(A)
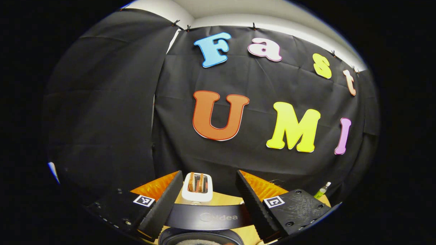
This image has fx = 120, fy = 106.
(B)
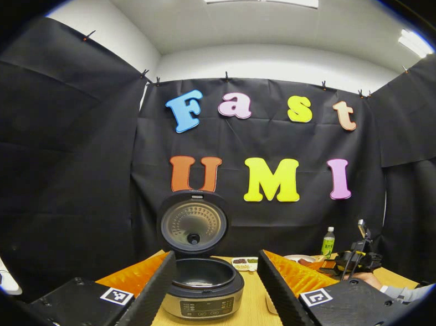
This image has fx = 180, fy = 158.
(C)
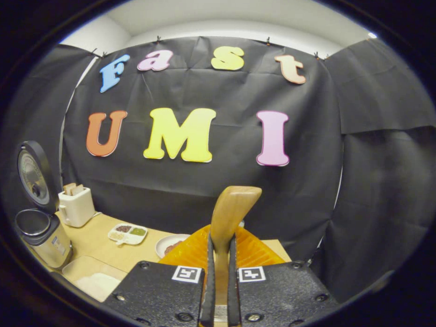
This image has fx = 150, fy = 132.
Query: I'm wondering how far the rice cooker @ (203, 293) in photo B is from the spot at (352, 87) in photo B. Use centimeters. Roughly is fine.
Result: 200 cm
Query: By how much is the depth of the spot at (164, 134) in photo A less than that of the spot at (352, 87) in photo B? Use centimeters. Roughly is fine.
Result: 51 cm
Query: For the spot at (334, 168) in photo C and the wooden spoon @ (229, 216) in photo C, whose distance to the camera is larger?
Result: the spot at (334, 168) in photo C
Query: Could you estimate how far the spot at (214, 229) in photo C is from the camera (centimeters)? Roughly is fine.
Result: 10 cm
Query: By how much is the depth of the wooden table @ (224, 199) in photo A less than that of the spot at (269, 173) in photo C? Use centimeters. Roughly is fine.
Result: 18 cm
